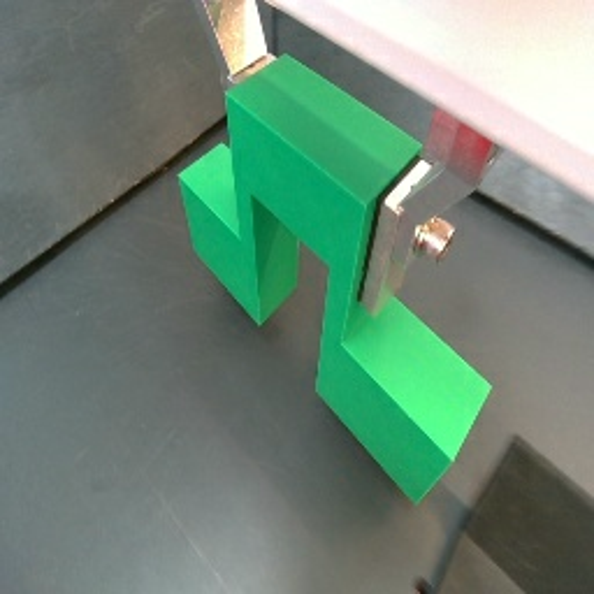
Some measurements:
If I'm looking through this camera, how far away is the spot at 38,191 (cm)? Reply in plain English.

It's 24.5 cm away.

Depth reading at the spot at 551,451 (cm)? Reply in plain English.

Around 18.7 cm.

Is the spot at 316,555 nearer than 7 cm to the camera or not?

nope

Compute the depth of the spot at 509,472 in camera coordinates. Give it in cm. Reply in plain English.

15.2 cm.

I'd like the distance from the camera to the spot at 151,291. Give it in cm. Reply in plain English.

Estimated at 23.9 cm.

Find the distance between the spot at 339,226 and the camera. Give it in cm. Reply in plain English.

The depth is 12.3 cm.

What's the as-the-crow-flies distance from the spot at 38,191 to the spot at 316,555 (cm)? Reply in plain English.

They're about 24.6 cm apart.

